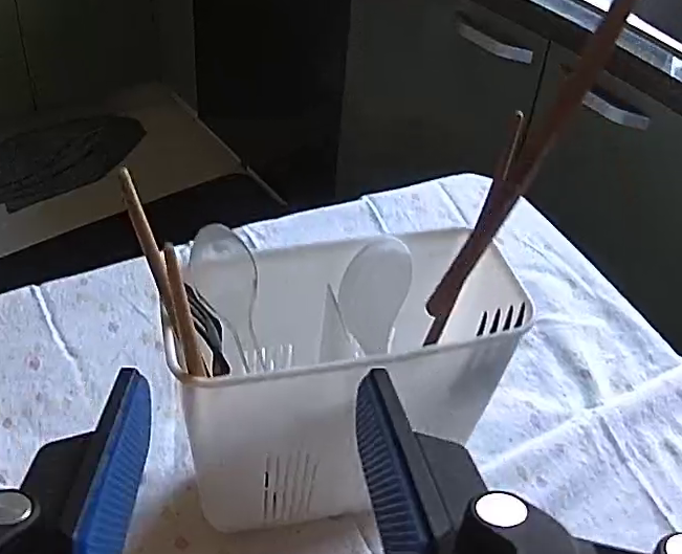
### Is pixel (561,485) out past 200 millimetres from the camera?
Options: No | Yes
Yes

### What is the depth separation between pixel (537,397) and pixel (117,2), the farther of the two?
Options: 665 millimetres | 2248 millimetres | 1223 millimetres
1223 millimetres

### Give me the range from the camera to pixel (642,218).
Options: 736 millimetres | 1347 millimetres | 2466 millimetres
736 millimetres

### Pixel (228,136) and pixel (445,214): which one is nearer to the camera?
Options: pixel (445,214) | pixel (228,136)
pixel (445,214)

